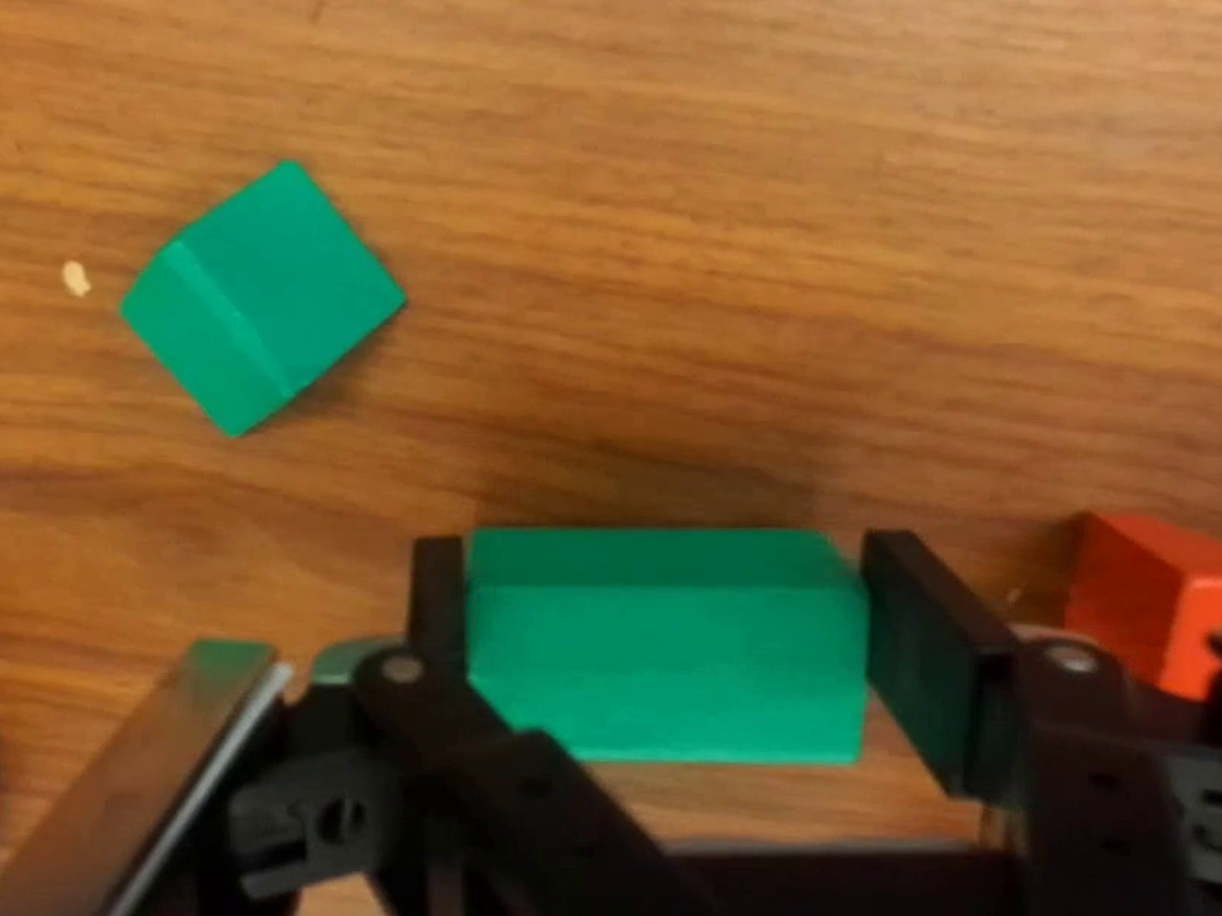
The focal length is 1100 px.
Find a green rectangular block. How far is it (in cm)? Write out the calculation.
Position in the image: (660, 669)
Edge pixels: (667, 529), (667, 762)
Size in the image = 762 - 529 = 233 px
Physical size ≈ 3.7 cm
Distance from the camera = focal length · physical size / size in the image = 1100 · 3.7 / 233 = 17.5 cm
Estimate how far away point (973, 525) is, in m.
0.187
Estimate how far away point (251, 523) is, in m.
0.192
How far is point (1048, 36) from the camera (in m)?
0.168
